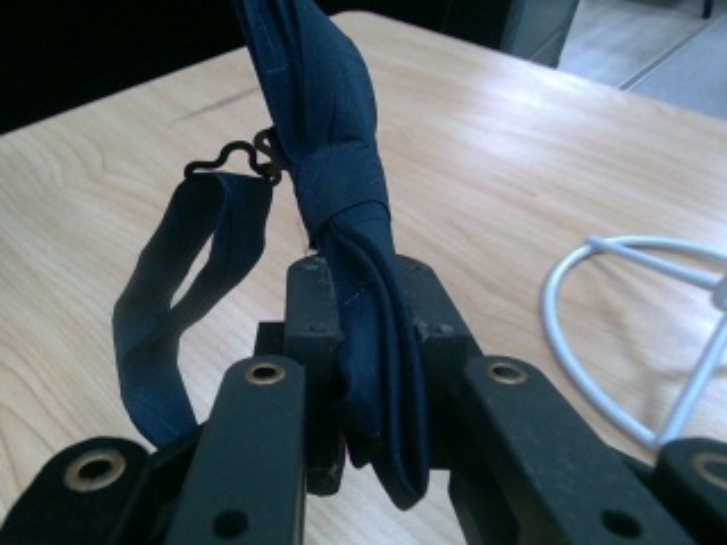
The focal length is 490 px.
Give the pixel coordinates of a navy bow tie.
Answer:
(337, 171)

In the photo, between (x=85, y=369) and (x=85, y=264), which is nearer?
(x=85, y=369)

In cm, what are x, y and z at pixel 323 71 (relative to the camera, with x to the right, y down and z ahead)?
(-0.7, -3.7, 8.9)

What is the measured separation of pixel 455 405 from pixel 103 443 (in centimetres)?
5.1

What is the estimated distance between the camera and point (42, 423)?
179 millimetres

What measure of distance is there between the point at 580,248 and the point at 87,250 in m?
0.258

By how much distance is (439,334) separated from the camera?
8.0 cm

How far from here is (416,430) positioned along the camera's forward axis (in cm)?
7.8

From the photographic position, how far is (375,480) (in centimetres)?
17.6

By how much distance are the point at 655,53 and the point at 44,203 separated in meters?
2.585

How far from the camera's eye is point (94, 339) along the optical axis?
0.682 feet

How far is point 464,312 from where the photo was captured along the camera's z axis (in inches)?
9.28

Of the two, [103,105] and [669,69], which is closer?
[103,105]

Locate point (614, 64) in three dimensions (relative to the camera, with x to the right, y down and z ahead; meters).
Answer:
(1.022, -0.853, 2.119)

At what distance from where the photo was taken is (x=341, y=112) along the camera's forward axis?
9.1 centimetres

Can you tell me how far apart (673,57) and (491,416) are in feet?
8.685

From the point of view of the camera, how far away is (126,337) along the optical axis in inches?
4.56

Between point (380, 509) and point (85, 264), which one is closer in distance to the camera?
point (380, 509)
